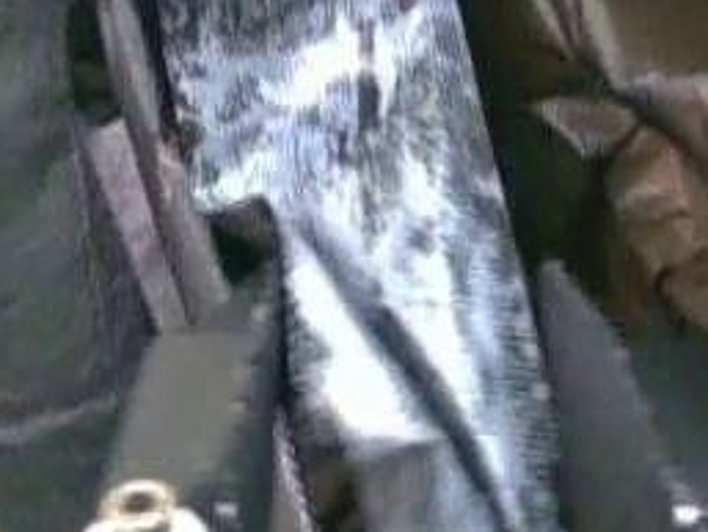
<question>What distance is point x=106, y=164 from the camera at? Give it in mm.</question>
<answer>213 millimetres</answer>
<question>How far into the scene is point x=75, y=78, counting from the camera? Give it in mm.</question>
<answer>214 millimetres</answer>
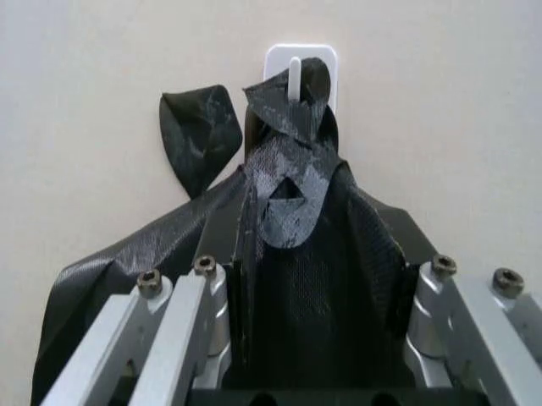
<question>What distance is point x=416, y=112 from the camera at? Give it in mm.</question>
<answer>166 millimetres</answer>
<question>How far into the scene is point x=336, y=203, counting from the camera? Give it in mm.</question>
<answer>133 millimetres</answer>
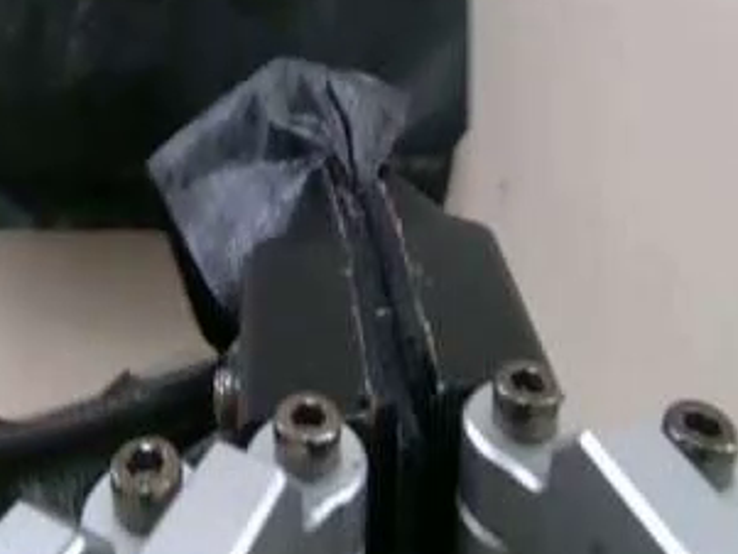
<question>What distance is point x=64, y=251 from the camera at? Give it in mm.</question>
<answer>466 millimetres</answer>
<question>How far into the scene is point x=131, y=25, counting from the camera? Give it in mm.</question>
<answer>399 millimetres</answer>
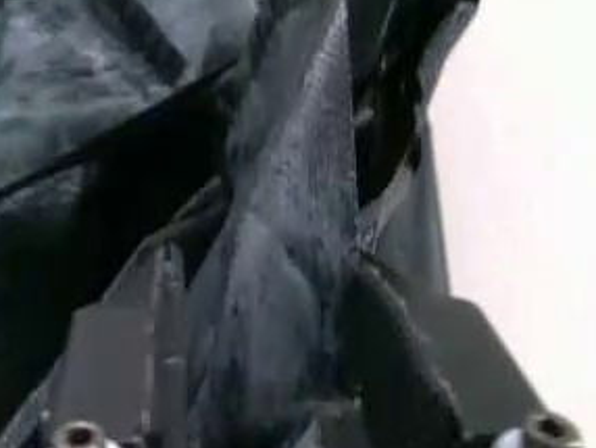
<question>What distance is point x=559, y=261 from the camera at? Give it in mm.</question>
<answer>387 millimetres</answer>
<question>How far into the scene is point x=555, y=246, counting from the camera? Give it in mm.</question>
<answer>387 millimetres</answer>
